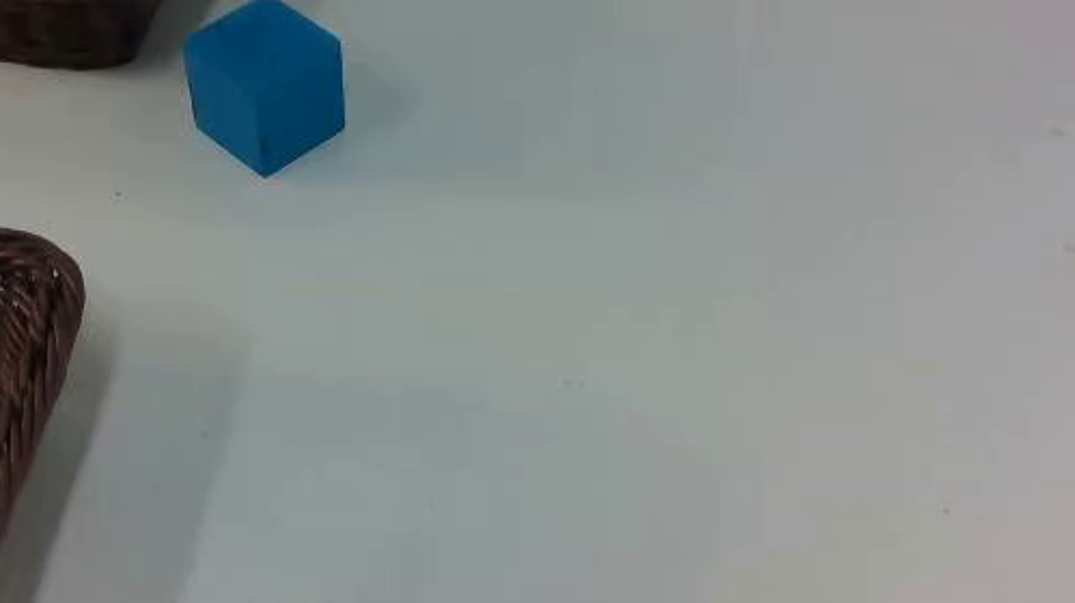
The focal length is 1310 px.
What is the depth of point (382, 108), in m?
0.603
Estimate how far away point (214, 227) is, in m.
0.554
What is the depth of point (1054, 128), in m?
0.585
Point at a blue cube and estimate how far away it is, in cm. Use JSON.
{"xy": [268, 82], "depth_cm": 54.0}
